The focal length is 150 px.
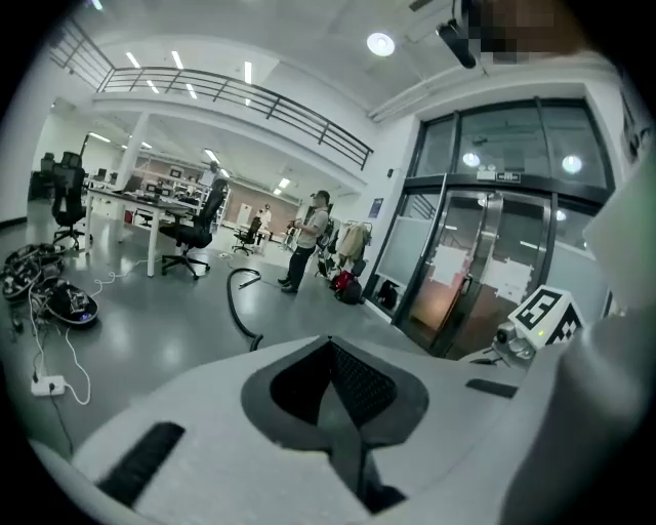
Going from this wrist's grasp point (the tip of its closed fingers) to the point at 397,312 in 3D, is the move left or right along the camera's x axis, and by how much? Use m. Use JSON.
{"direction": "right", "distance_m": 1.178}

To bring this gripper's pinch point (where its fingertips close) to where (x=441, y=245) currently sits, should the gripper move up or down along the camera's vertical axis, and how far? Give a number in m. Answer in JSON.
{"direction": "up", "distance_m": 0.302}

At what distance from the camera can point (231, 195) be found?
6419 millimetres

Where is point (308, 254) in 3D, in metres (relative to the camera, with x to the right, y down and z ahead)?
(-0.286, -0.096, 2.175)

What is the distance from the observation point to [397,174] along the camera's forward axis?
2.783 metres

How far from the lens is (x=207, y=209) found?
1.410 meters

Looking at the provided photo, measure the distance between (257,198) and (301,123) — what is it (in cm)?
514.3

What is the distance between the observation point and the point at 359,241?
2835 millimetres

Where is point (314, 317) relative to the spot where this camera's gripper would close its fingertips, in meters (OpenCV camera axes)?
(-0.183, 0.646, 1.752)

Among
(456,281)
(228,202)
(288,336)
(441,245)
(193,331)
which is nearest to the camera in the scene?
(193,331)

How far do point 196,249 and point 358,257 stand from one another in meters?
3.052

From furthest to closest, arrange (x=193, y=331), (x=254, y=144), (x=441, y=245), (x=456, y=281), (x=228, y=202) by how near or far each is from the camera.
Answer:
(x=228, y=202)
(x=254, y=144)
(x=441, y=245)
(x=456, y=281)
(x=193, y=331)

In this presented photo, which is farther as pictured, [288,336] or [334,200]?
[334,200]

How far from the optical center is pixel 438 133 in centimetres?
236.6

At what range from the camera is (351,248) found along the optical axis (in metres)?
2.823

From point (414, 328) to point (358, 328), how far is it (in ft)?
3.299

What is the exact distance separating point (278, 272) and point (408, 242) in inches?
101.67

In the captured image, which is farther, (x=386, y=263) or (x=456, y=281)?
(x=386, y=263)

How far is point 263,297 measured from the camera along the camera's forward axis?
1.849 meters

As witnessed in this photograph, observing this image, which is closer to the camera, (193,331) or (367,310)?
(193,331)

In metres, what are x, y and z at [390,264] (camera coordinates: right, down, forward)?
(1.229, 0.050, 2.944)

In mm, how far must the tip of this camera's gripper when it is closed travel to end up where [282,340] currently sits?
1372

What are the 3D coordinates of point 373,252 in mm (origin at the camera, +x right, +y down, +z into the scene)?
(927, -180, 3074)

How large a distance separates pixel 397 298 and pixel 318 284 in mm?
1594

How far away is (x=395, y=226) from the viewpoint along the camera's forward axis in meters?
3.016

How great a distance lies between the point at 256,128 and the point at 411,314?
4450mm

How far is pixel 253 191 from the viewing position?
22.400 ft
